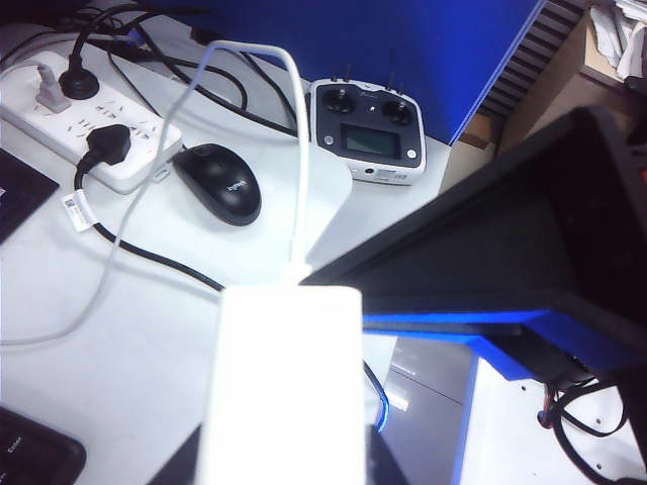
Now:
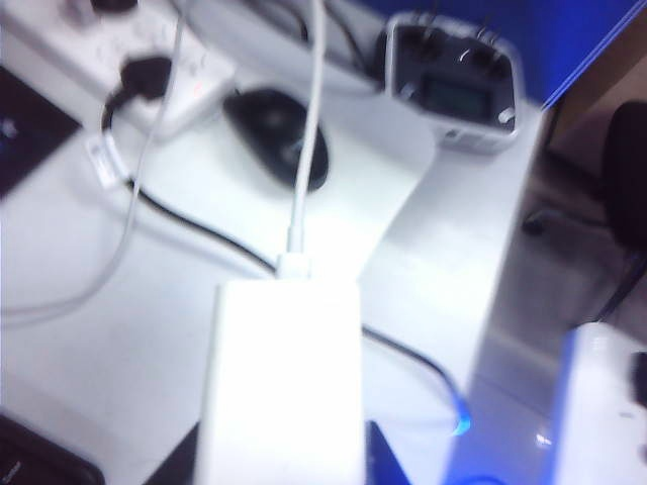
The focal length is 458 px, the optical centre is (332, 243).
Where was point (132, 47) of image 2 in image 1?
[97, 120]
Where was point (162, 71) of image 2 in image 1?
[122, 136]
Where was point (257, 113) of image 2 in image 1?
[201, 165]
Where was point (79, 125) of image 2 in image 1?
[57, 185]
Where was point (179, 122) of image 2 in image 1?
[137, 177]
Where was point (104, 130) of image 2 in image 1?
[76, 187]
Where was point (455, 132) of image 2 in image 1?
[372, 169]
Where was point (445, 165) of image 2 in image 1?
[365, 196]
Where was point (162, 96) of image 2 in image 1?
[122, 157]
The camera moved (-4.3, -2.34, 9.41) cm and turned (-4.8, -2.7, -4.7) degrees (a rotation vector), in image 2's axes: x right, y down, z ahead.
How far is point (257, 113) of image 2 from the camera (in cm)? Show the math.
In image 1: (201, 165)
Lens distortion: small
Without the rotation = (201, 165) rotated by (4.8, 2.7, 4.7) degrees = (230, 116)
Shift in x = 230 - 257 = -27 px
Pixels from centre = 230 - 332 = -102 px
Depth = (focal length * move right - pixels from centre * move ahead) / shift = (458 * (-4.3) - (-102) * 9.41) / (-27) = (-1969.4 - (-959.82)) / (-27) = -1009.58 / (-27) = 37.4 cm
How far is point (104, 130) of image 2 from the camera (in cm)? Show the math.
In image 1: (76, 187)
Lens distortion: small
Without the rotation = (76, 187) rotated by (4.8, 2.7, 4.7) degrees = (107, 130)
Shift in x = 107 - 104 = 3 px, too small to triangulate
Depth ≈ 32.5 cm
